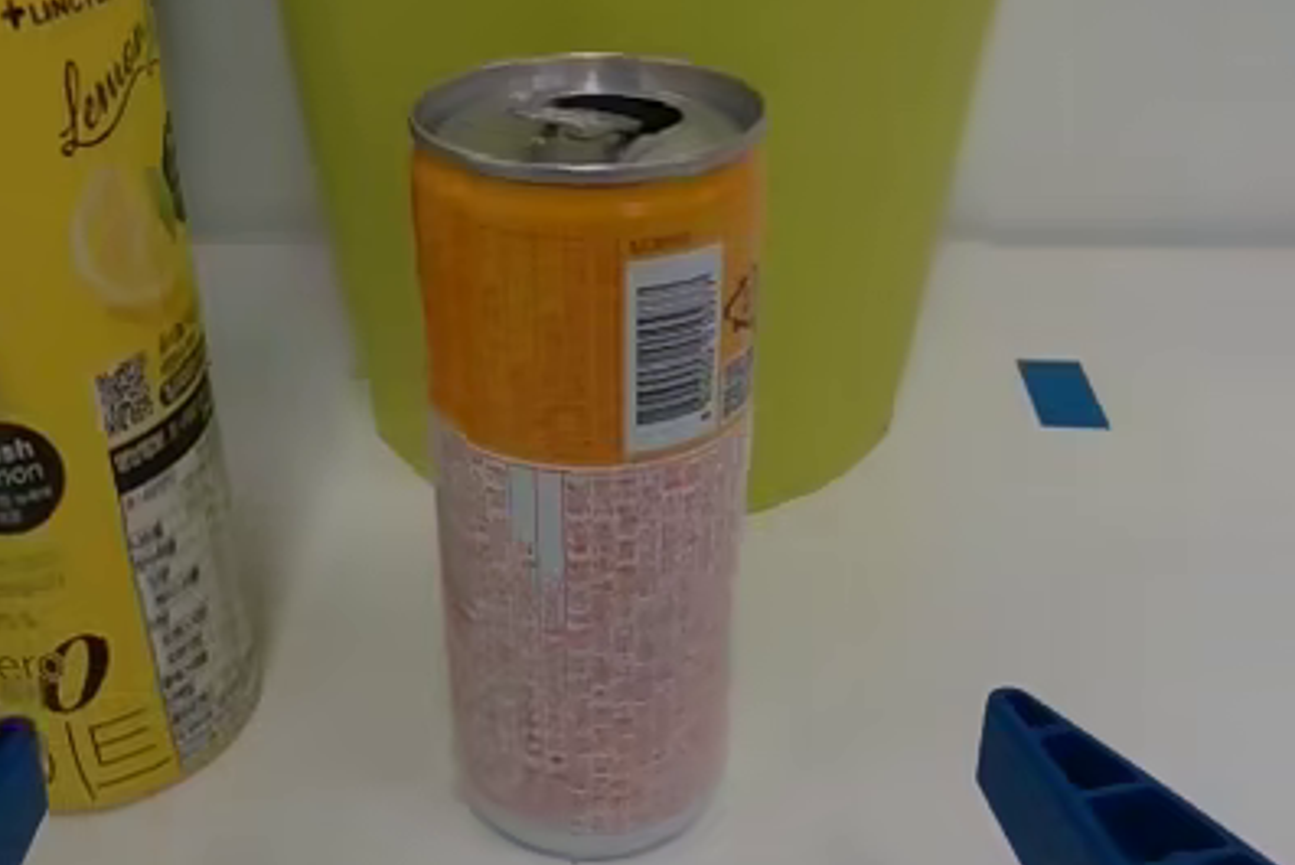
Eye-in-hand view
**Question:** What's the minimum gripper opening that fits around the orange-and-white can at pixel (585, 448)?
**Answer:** 0.049 m.

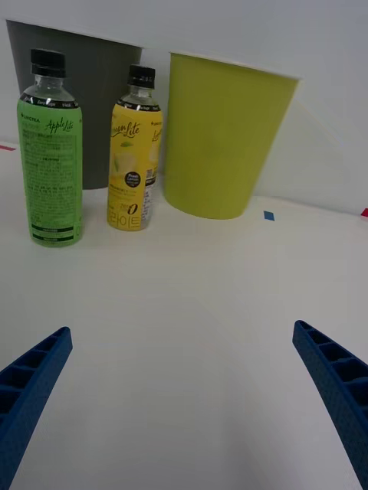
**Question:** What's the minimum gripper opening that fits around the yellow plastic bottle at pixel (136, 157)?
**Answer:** 0.063 m.

